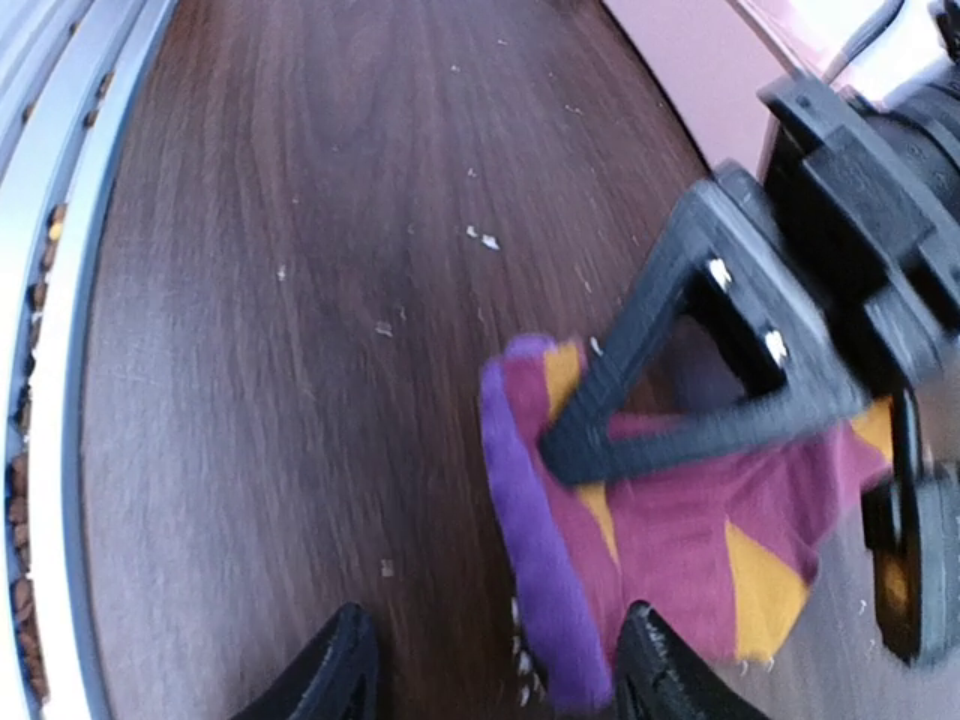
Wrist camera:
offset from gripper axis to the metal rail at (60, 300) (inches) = 4.7 left, 2.3 up
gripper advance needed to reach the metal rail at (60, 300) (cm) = 3.9
